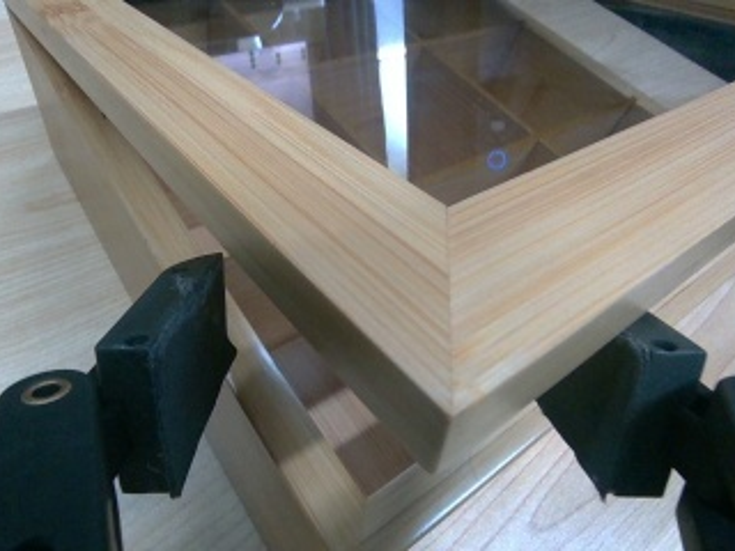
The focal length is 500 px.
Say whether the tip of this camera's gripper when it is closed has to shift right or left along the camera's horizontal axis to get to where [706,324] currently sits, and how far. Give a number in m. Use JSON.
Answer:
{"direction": "right", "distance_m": 0.166}

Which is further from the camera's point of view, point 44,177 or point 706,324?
point 706,324

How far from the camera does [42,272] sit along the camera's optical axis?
7.67 inches

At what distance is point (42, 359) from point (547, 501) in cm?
19.3

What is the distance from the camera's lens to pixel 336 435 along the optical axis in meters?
0.177

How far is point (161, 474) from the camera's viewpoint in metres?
0.070

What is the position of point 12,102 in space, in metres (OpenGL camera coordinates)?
(-0.188, 0.092, -0.249)

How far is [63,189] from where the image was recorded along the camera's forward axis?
22.2 centimetres

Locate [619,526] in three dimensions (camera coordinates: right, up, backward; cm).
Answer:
(9.1, -9.1, -18.7)

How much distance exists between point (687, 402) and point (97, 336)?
0.610 ft

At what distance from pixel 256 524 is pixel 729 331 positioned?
0.244 metres

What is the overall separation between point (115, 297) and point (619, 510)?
210 mm

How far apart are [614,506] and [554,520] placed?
0.026 m

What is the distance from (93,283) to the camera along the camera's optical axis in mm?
197

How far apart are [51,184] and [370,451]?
188mm

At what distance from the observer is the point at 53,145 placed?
0.223 metres

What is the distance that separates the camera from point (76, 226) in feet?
0.694

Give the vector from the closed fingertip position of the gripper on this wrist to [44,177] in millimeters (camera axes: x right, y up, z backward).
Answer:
(-153, 54, -110)

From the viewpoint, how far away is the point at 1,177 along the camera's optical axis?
0.715 feet

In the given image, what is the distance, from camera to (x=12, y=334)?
0.177 metres

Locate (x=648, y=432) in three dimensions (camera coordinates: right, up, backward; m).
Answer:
(0.039, -0.022, -0.073)
